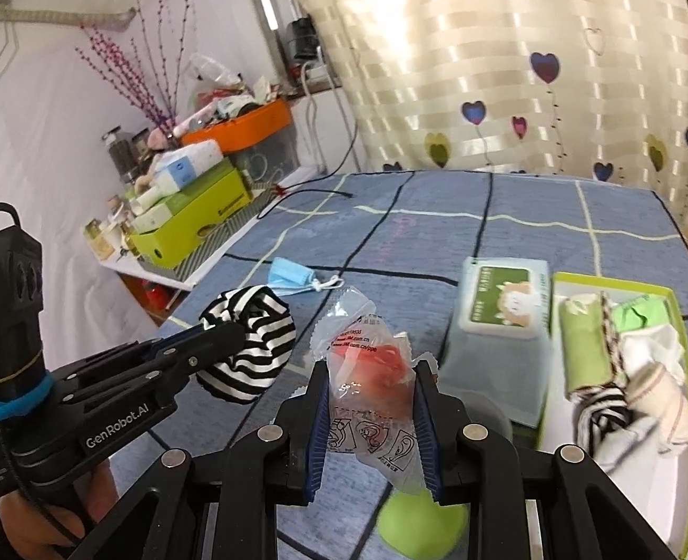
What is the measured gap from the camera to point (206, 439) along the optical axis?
298 mm

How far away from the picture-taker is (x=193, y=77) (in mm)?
683

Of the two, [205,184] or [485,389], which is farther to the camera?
[205,184]

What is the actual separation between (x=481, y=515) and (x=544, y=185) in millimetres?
574

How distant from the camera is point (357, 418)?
109mm

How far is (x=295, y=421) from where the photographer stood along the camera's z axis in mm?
85

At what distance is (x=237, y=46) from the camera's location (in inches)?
27.41

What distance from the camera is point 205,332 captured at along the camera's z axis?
16.9cm

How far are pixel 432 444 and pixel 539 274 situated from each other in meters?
0.246

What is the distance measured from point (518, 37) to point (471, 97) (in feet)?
0.552

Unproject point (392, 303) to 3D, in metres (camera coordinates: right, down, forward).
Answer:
(0.056, 0.028, 0.372)

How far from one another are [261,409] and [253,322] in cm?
16.3

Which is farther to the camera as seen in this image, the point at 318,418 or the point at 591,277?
the point at 591,277

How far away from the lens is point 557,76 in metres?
0.420

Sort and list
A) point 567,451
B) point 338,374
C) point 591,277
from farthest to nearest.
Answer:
1. point 591,277
2. point 338,374
3. point 567,451

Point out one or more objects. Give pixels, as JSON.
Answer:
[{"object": "clear earplug packet", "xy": [370, 377]}]

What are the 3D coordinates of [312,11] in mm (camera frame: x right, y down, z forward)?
(-75, -527, 475)

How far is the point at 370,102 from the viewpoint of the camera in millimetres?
585
